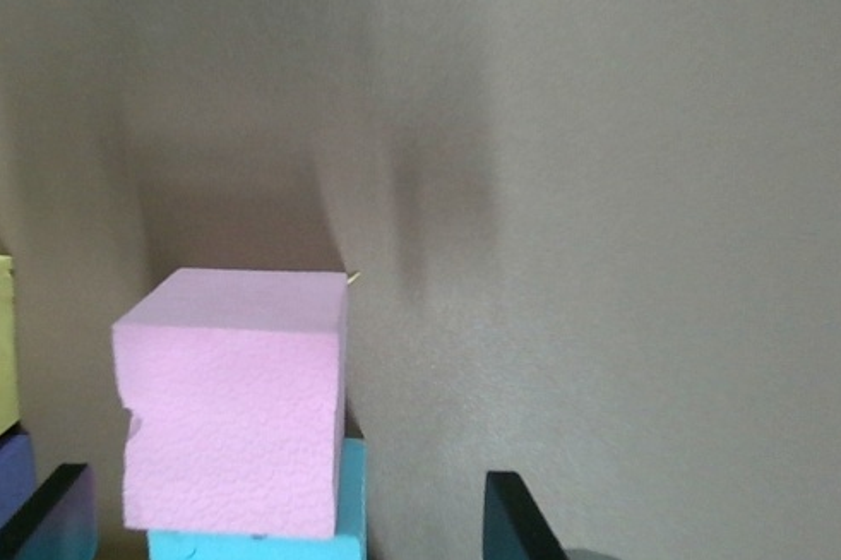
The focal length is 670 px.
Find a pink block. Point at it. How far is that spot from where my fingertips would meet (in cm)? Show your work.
Where the fingertips would meet: at (290, 504), depth: about 16.4 cm
Pink block: at (230, 357), depth: about 16.5 cm
Ahead = object depth - fingertip depth = 16.5 - 16.4 = 0.1 cm
Right of the fingertips: about -1.5 cm
Down from the fingertips: about -3.7 cm
Straight-line distance = sqrt(ahead^2 + right^2 + down^2) = sqrt(0.1^2 + (-1.5)^2 + (-3.7)^2) = 4.0 cm
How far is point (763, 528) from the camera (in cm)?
23.2
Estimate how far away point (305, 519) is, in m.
0.17
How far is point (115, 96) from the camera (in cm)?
22.1
